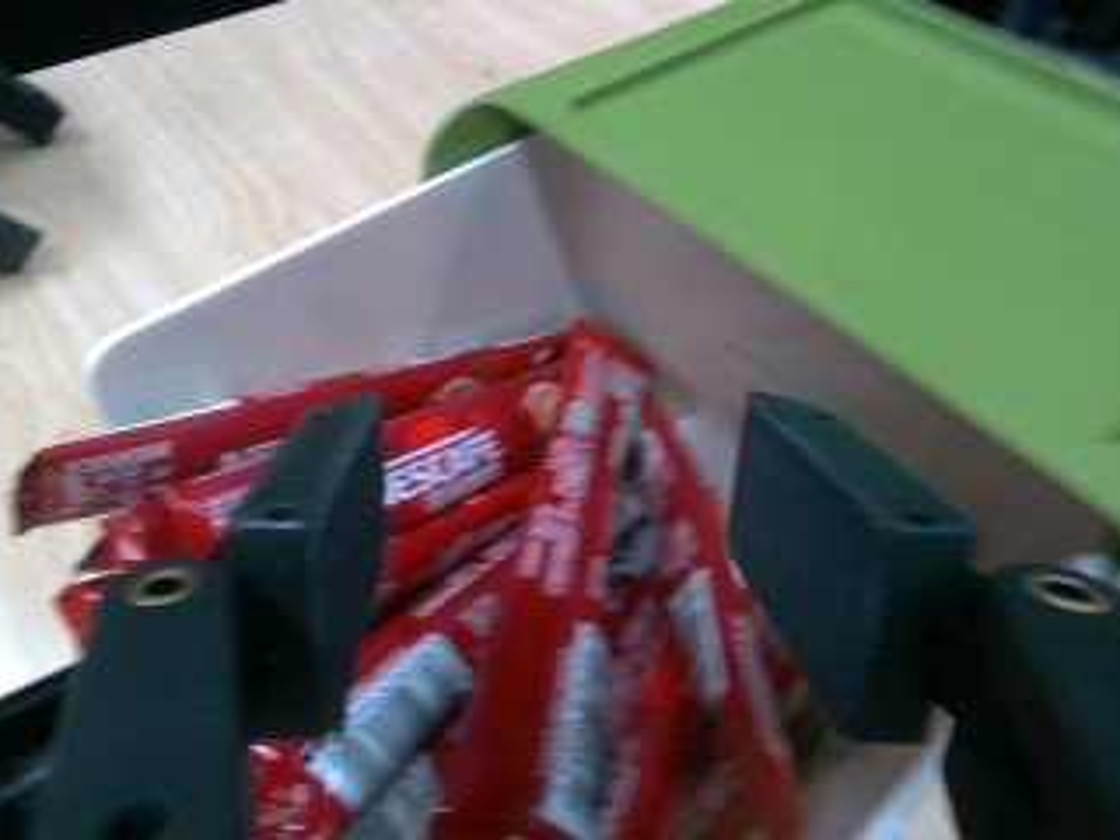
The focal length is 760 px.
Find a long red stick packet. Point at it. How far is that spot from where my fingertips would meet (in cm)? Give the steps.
Where the fingertips would meet: at (545, 463), depth: about 11.2 cm
Long red stick packet: at (85, 477), depth: about 14.0 cm
Forward = object depth - fingertip depth = 14.0 - 11.2 = 2.8 cm
Right of the fingertips: about -8.3 cm
Down from the fingertips: about 0.4 cm
Total distance = sqrt(forward^2 + right^2 + down^2) = sqrt(2.8^2 + (-8.3)^2 + 0.4^2) = 8.8 cm
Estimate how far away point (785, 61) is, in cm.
18.4
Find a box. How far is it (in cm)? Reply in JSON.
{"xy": [887, 222], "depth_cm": 14.4}
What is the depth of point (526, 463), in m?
0.180
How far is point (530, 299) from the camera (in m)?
0.209
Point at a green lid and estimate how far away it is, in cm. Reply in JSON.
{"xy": [967, 197], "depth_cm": 15.1}
